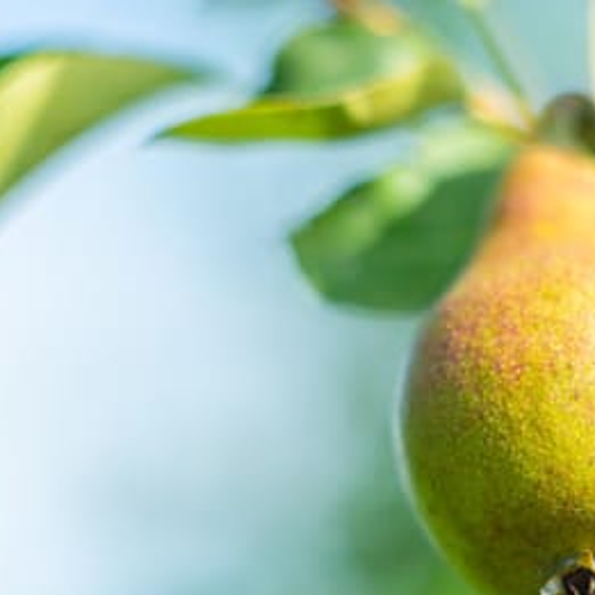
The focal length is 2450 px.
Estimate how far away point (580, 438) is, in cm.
37.1
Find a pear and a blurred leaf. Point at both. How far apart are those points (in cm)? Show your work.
Pear: at (577, 411), depth: about 37.3 cm
Blurred leaf: at (338, 87), depth: about 47.0 cm
Difference in the image plane: about 7.3 cm
Depth difference = 47.0 - 37.3 = 9.7 cm
Straight-line distance = sqrt(difference in the image plane^2 + depth difference^2) = sqrt(7.3^2 + 9.7^2) = 12.1 cm
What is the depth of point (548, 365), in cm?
37.7
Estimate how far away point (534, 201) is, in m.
0.427
